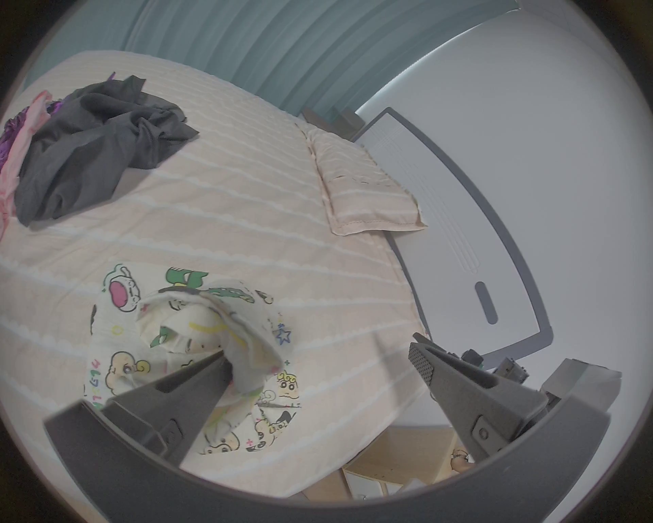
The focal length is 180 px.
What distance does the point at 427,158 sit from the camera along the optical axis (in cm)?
69.8

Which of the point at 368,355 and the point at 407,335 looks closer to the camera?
the point at 368,355

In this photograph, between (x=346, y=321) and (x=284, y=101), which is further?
(x=284, y=101)

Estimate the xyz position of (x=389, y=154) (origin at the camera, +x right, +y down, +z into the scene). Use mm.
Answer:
(354, -599, 854)

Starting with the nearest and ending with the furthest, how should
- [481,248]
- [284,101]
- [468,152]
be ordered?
1. [481,248]
2. [468,152]
3. [284,101]

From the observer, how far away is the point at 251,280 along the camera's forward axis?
273 mm

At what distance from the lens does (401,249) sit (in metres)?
0.745

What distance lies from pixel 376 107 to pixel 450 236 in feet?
3.665

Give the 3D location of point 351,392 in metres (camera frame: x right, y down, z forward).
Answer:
(0.048, 0.253, 0.292)

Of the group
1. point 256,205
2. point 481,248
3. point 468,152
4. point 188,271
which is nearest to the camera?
point 188,271

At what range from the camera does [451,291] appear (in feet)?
1.883

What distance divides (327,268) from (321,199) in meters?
0.261

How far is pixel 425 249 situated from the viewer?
66.8 cm

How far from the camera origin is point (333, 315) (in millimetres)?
360

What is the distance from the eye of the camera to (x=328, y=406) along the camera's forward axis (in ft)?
0.814

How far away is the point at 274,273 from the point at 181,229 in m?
0.173

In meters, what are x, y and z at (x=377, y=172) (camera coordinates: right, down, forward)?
(0.249, -0.435, 0.784)

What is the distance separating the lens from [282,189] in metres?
0.442

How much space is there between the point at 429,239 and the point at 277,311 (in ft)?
2.166

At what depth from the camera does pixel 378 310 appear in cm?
48.5

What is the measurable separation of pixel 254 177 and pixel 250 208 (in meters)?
0.115

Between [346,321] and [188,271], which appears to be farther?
[346,321]

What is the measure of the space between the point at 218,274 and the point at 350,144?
977mm
